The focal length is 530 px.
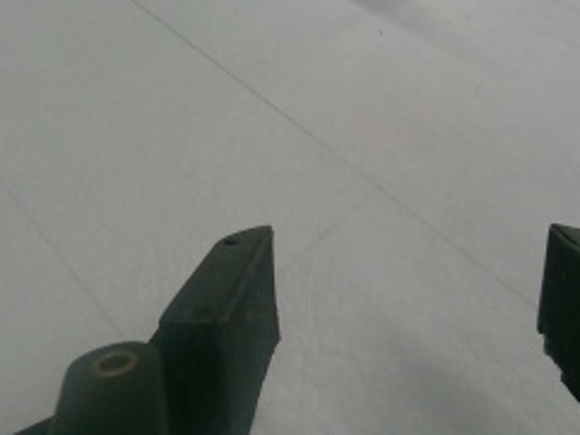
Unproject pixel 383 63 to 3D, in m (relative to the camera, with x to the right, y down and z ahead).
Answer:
(0.039, -0.063, 0.213)

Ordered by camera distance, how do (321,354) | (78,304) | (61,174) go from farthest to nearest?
(61,174) > (78,304) > (321,354)

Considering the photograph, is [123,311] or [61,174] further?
[61,174]

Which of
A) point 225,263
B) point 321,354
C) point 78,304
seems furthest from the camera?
point 78,304

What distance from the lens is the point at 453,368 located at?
141mm

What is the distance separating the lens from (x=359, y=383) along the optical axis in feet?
0.471

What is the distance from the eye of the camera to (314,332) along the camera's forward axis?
154mm

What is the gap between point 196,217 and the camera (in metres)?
0.183

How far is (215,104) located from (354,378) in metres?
0.121

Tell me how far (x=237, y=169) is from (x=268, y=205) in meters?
0.020

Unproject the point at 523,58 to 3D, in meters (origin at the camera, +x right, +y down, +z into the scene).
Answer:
(0.095, -0.065, 0.205)

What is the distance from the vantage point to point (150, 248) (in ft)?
0.586

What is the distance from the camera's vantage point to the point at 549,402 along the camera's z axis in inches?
5.21

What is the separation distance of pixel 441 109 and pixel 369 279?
0.077 m

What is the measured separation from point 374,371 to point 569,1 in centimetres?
19.0

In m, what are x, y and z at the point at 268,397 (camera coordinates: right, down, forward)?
(-0.006, 0.050, 0.145)

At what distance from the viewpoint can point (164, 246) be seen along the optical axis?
0.178 metres

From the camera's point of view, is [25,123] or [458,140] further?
[25,123]

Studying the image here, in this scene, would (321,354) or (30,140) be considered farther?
(30,140)

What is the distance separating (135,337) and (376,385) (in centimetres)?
7.3

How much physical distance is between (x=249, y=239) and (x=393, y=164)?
0.327 feet

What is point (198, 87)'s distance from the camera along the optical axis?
0.718ft

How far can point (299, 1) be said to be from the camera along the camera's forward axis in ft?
0.799
